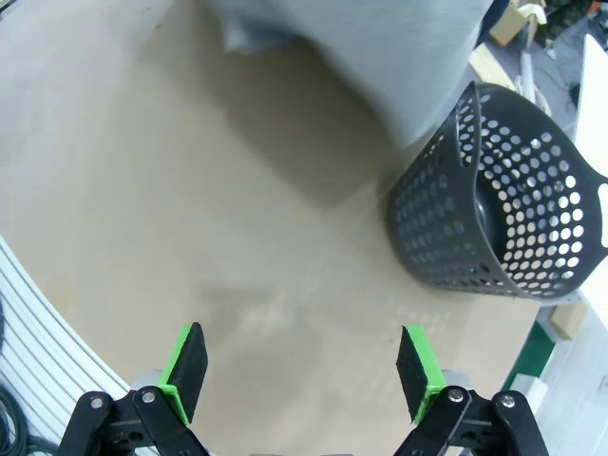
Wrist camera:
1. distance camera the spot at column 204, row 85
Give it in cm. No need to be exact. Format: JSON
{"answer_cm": 45}
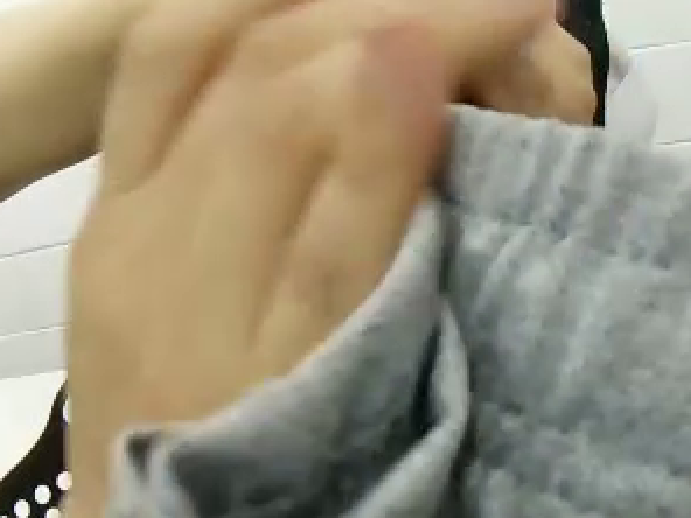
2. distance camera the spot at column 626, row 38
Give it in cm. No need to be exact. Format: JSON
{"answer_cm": 155}
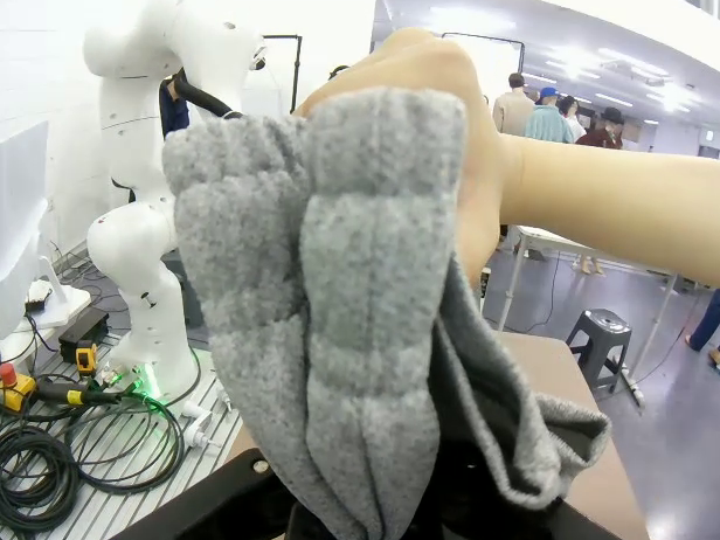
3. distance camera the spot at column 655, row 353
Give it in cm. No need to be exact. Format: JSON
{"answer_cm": 243}
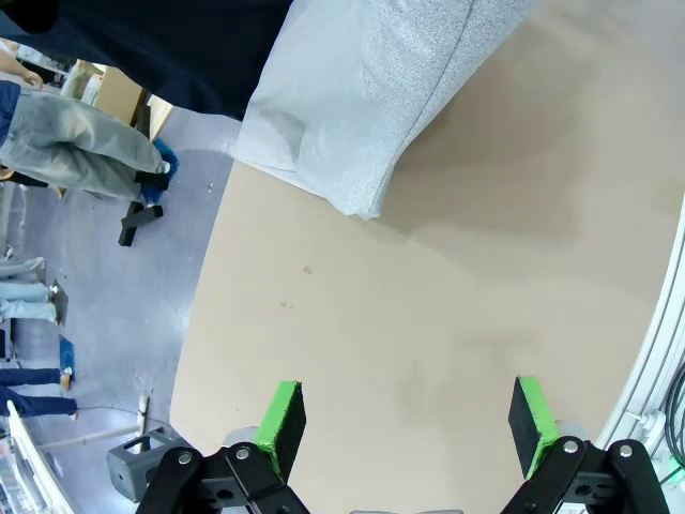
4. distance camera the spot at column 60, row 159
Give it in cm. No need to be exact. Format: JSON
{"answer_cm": 149}
